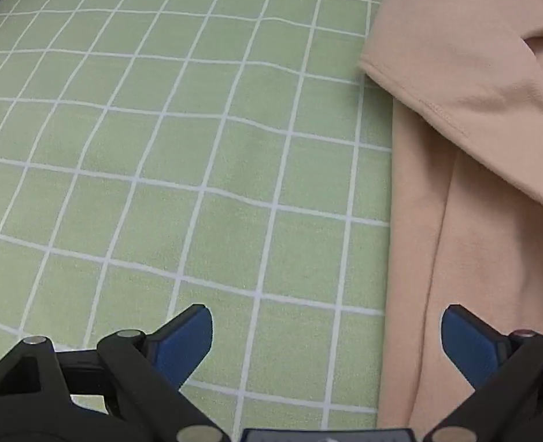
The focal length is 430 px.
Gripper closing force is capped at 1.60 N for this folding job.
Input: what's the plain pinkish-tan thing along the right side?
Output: It's a piece of folded fabric, possibly a garment.
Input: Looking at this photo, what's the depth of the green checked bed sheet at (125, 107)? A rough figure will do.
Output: The depth is 25 centimetres.
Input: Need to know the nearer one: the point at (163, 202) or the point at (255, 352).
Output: Pretty sure it's the point at (255, 352).
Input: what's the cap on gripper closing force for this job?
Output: 1.60 N
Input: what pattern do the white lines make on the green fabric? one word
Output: Grid
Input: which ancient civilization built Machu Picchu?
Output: Machu Picchu was built by the Inca.
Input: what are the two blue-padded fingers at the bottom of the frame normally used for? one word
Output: Gripping
